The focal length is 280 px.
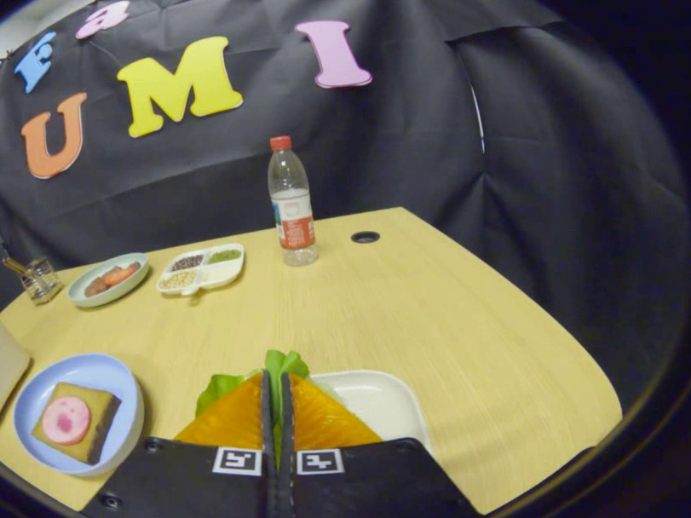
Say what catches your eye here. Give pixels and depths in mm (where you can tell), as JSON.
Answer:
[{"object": "plastic water bottle", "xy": [291, 204]}, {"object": "small glass jar", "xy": [38, 277]}, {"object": "wooden table", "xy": [417, 319], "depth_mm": 296}, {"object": "blue plate", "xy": [111, 371], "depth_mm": 192}, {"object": "leafy greens", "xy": [283, 364]}]

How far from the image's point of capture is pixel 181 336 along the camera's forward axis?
288 mm

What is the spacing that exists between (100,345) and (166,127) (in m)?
0.642

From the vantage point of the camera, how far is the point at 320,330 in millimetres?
295

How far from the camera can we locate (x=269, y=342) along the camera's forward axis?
0.281m

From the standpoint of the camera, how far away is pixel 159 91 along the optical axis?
47.7cm

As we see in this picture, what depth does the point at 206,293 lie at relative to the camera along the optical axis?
0.382 meters

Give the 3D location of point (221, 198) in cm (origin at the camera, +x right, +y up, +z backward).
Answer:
(-32.5, 19.0, -66.5)

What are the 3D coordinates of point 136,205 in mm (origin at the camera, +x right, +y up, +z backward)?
(-574, 176, -591)

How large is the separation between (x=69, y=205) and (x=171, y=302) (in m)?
0.642

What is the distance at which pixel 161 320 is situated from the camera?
1.031 feet

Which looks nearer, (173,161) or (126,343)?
(126,343)

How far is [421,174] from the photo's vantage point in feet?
2.518

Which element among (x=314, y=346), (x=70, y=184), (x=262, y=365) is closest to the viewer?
(x=262, y=365)

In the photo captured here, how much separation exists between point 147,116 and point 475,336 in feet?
2.917

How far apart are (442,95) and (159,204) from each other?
0.913m

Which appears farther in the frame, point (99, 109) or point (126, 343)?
point (99, 109)

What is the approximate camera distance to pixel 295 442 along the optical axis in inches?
2.90
